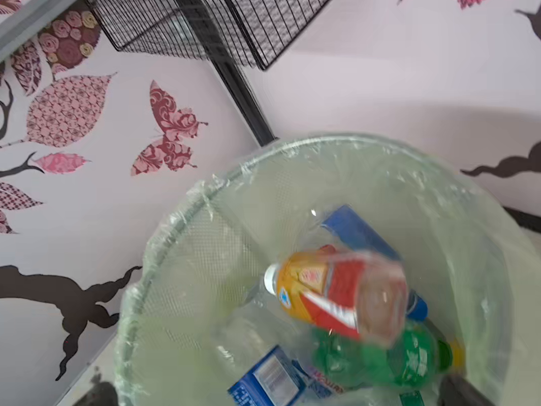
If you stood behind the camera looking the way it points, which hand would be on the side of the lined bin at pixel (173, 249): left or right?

left

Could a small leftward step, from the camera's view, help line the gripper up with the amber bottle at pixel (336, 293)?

no

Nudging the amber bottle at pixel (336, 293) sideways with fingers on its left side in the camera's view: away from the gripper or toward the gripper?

away from the gripper

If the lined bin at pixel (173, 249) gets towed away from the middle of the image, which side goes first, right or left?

left

